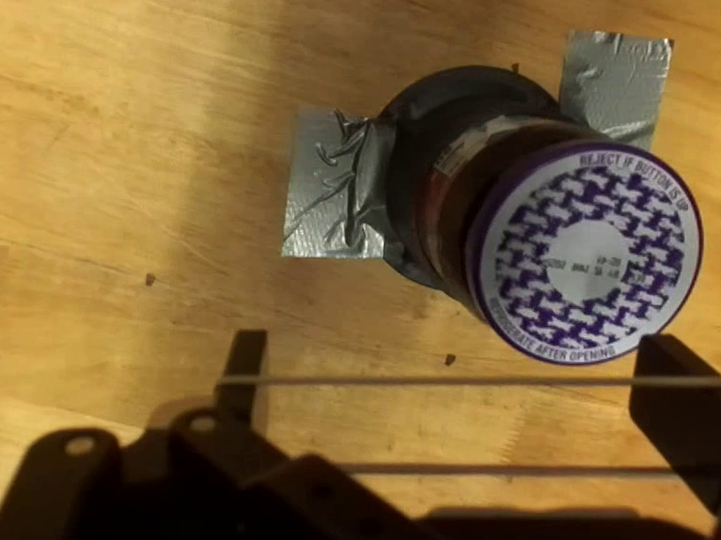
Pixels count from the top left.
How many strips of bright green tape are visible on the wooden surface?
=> None; the tape is silver.
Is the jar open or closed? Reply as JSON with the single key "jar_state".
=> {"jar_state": "closed"}
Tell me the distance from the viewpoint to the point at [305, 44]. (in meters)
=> 0.298 m
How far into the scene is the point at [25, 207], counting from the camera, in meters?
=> 0.303 m
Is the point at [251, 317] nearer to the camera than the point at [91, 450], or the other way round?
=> the point at [91, 450]
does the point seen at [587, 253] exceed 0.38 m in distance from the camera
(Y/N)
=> N
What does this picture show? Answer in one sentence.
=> A jar with a purple and white patterned top stands in a round black holder taped to a wooden surface, with dark gripper parts in the foreground.
